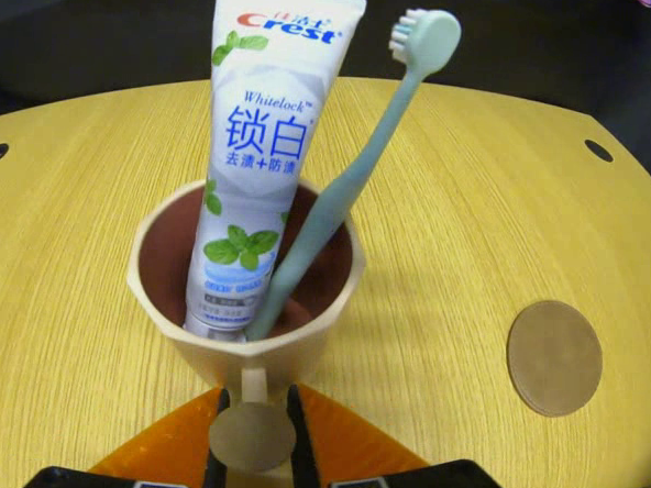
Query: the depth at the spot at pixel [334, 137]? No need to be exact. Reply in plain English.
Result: That's 12 in.
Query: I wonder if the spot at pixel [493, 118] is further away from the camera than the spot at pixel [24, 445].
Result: yes
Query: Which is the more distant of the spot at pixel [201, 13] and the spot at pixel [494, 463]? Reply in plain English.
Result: It would be the spot at pixel [201, 13].
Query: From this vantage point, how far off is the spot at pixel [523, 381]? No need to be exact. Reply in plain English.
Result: It's about 7 in away.
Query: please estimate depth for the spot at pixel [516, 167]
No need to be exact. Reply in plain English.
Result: About 13 in.
